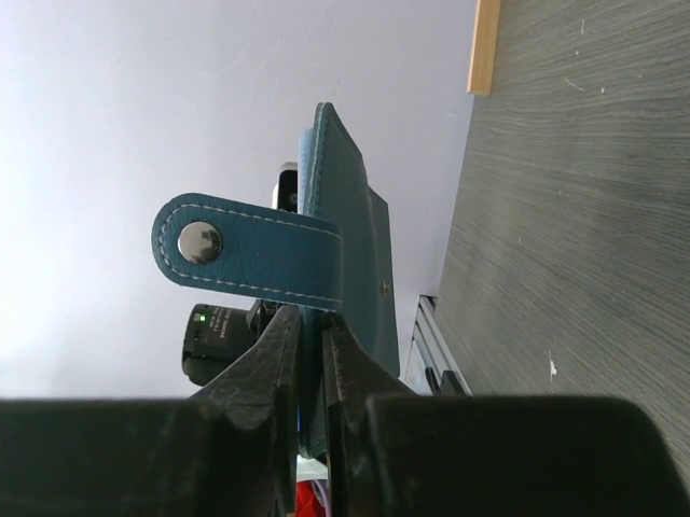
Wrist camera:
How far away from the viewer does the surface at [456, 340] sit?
55.0 cm
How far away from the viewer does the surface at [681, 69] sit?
24.0 cm
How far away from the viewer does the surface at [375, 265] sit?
16.8 cm
